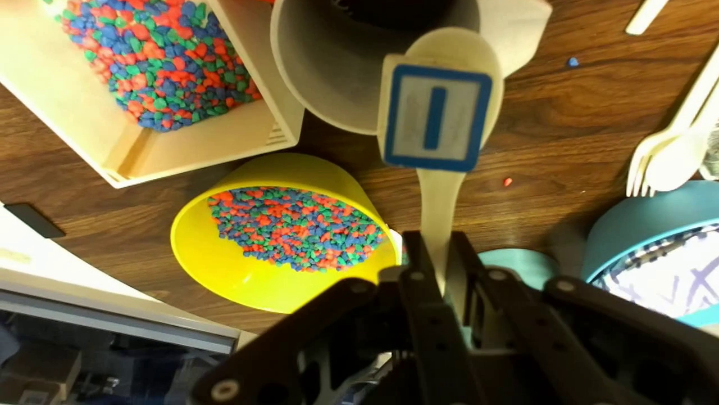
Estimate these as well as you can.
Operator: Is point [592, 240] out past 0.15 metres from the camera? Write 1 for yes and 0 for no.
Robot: 1
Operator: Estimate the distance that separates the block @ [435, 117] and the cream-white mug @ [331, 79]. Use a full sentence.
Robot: distance from the block @ [435, 117] to the cream-white mug @ [331, 79] is roughly 0.081 metres
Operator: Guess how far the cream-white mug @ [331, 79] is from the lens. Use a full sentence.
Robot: The z-distance from the camera to the cream-white mug @ [331, 79] is 0.189 metres.
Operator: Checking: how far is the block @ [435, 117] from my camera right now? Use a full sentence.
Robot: Along the camera's viewing axis, the block @ [435, 117] is 0.124 metres out.
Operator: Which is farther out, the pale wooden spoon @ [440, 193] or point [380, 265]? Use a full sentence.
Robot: Between the pale wooden spoon @ [440, 193] and point [380, 265], the object deeper in the scene is point [380, 265].
